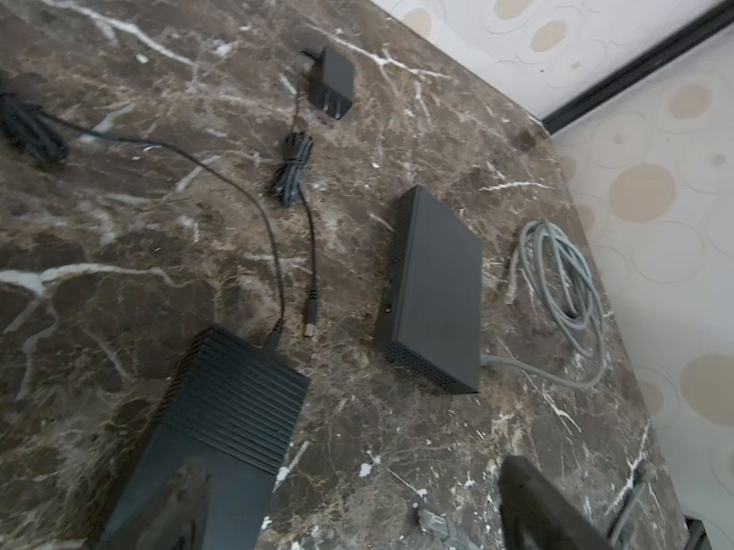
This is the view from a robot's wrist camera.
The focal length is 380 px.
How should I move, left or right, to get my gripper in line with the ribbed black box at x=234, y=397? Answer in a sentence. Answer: To grasp the ribbed black box at x=234, y=397, the jaws have to slide left.
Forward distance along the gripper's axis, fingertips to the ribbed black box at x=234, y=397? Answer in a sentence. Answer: The axial distance from the jaws to the ribbed black box at x=234, y=397 is 3.3 in.
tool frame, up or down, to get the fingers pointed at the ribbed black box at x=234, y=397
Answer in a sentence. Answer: For pointing at the ribbed black box at x=234, y=397, the required vertical shift in the gripper's frame is down.
